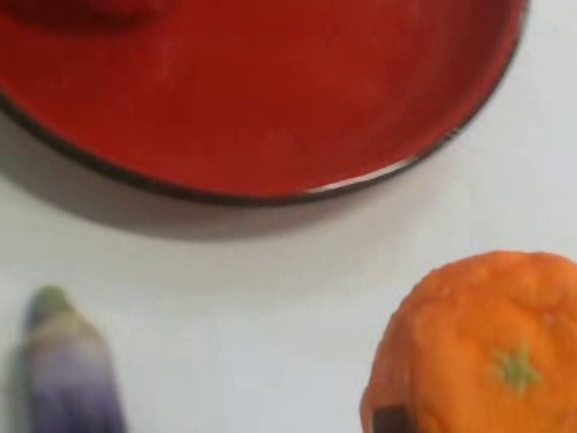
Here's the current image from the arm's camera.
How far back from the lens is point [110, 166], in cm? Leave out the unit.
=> 35.3
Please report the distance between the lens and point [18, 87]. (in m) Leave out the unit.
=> 0.367
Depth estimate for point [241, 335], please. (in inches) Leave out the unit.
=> 14.7
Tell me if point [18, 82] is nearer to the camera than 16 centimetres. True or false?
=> False.
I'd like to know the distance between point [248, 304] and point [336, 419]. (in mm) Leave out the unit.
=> 55
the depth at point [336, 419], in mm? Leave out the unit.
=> 367
